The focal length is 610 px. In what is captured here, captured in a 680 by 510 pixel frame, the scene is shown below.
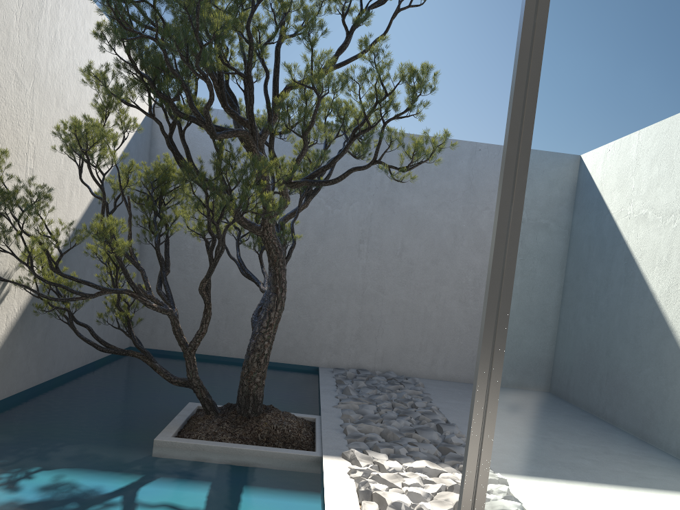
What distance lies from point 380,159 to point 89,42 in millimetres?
3079

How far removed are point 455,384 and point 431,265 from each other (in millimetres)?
1371

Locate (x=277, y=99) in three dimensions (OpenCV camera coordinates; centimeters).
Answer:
(-34, -84, 337)

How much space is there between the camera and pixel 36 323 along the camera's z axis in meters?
4.40

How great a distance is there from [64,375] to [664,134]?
501cm

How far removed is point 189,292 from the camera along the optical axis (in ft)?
22.5

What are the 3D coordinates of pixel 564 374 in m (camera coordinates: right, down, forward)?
(0.40, 0.21, 1.06)

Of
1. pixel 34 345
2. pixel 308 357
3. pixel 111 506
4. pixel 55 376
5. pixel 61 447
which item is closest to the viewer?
pixel 111 506

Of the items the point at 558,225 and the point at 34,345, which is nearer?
the point at 558,225

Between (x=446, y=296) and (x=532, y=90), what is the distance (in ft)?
19.7

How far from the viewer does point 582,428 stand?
3.49 feet

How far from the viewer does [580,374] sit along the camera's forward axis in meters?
1.07

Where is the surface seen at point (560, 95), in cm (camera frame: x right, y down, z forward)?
(38, -28, 108)

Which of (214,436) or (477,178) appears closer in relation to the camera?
(214,436)

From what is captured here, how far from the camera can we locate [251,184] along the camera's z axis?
3169 millimetres

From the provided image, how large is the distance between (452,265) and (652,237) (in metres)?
5.95

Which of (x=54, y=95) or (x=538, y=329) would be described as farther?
(x=54, y=95)

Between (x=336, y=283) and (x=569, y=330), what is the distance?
19.3 feet

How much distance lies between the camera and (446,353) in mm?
6946

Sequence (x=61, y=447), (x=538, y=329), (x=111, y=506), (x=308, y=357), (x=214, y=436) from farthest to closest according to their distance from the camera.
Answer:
(x=308, y=357) → (x=214, y=436) → (x=61, y=447) → (x=111, y=506) → (x=538, y=329)

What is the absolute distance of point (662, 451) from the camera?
1069mm

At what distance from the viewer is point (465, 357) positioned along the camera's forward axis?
6952 millimetres

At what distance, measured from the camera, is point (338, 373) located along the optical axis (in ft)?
21.5
